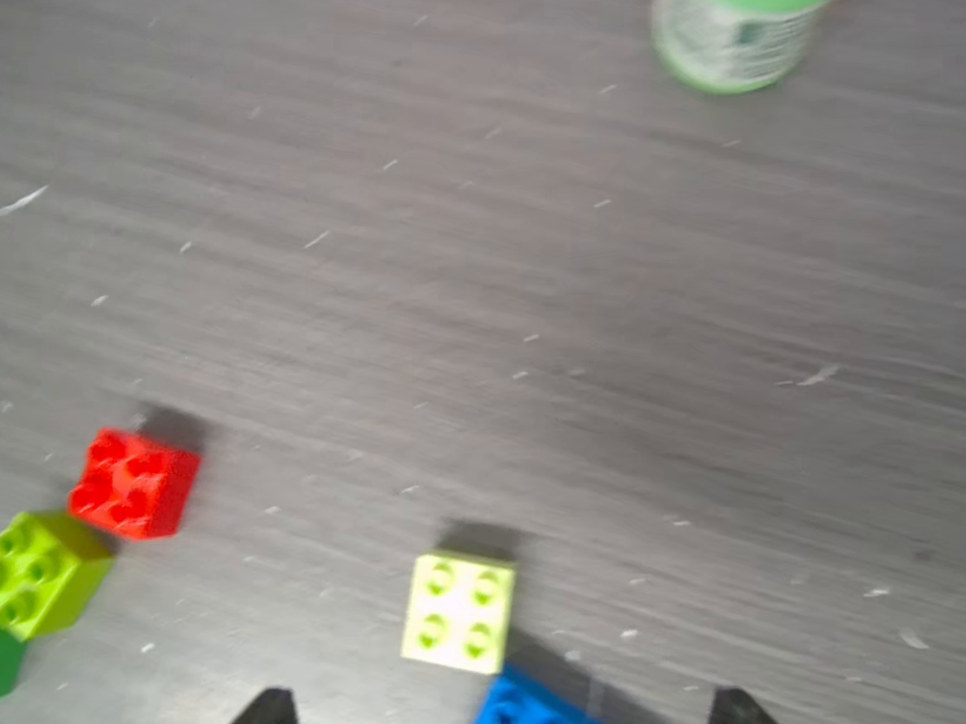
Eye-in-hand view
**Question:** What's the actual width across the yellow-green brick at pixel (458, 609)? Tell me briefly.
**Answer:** The real width of the yellow-green brick at pixel (458, 609) is roughly 3.4 centimetres.

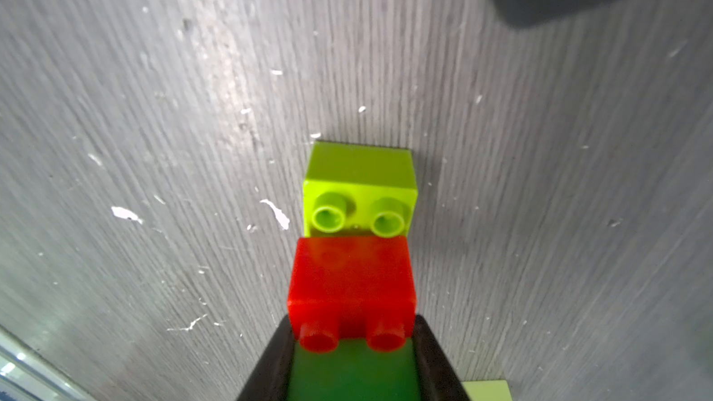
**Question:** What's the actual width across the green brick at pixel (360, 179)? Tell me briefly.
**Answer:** The real width of the green brick at pixel (360, 179) is roughly 3.1 centimetres.

